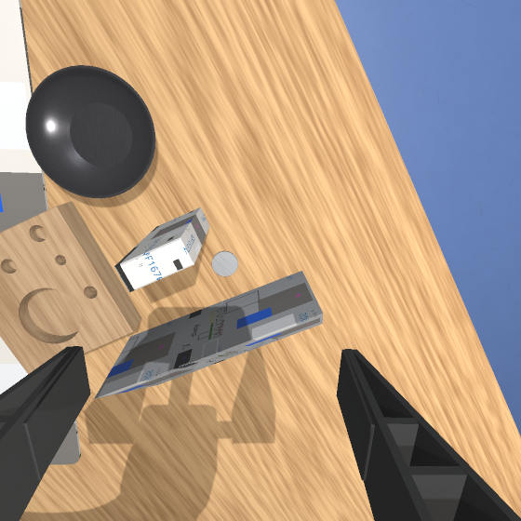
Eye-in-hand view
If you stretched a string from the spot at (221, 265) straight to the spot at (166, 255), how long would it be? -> 4.2 inches.
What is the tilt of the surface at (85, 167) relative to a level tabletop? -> 28°.
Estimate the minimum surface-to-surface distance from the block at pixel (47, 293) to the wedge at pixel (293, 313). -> 0.5 inches.
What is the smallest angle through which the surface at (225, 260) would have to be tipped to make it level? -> 0°.
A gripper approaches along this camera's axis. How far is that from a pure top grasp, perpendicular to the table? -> 17°.
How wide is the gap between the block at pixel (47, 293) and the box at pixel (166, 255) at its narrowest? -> 1.8 inches.
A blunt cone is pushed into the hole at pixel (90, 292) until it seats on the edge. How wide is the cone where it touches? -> 0.4 inches.
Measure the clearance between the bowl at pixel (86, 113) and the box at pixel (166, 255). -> 1.2 inches.
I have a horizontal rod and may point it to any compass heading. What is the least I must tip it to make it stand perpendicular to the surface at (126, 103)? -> 58°.
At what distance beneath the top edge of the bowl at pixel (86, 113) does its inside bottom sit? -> 0.7 inches.
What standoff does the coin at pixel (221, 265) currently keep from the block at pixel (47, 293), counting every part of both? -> 2.7 inches.
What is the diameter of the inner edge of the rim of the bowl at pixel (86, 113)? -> 3.1 inches.
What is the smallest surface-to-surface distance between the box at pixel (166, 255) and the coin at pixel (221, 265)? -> 0.9 inches.
